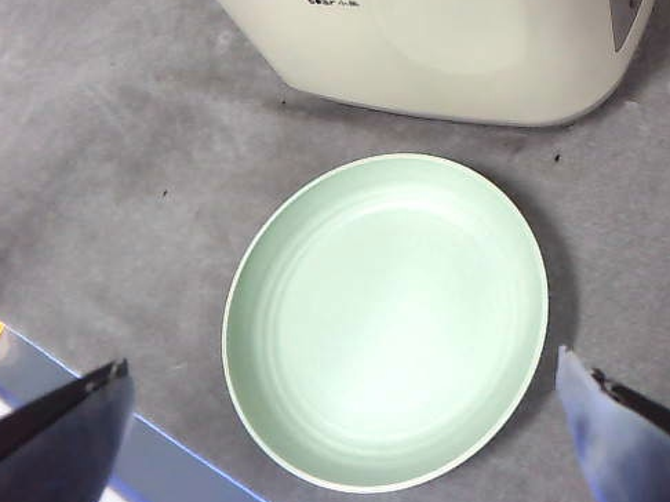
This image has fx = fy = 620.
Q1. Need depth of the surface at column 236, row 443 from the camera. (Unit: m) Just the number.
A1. 0.392

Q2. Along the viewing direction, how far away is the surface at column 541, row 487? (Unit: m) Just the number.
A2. 0.308

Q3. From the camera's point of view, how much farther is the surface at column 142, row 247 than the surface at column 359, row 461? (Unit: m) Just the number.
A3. 0.152

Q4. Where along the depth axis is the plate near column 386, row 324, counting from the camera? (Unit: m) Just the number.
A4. 0.374

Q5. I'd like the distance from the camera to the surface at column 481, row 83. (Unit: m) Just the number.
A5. 0.340

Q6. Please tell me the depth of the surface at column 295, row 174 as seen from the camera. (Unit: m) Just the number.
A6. 0.453

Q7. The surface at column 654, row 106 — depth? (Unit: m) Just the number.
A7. 0.354

